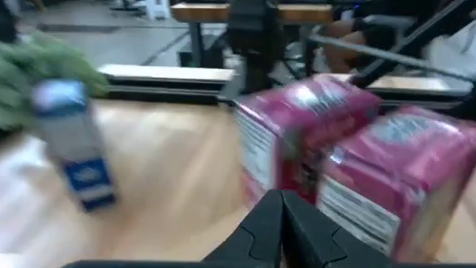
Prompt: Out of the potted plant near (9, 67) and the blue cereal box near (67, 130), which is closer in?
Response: Pretty sure it's the blue cereal box.

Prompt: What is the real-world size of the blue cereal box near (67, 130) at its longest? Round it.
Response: Looks like 14 centimetres.

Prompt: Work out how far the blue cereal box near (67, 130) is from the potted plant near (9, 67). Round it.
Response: That's roughly 18 centimetres.

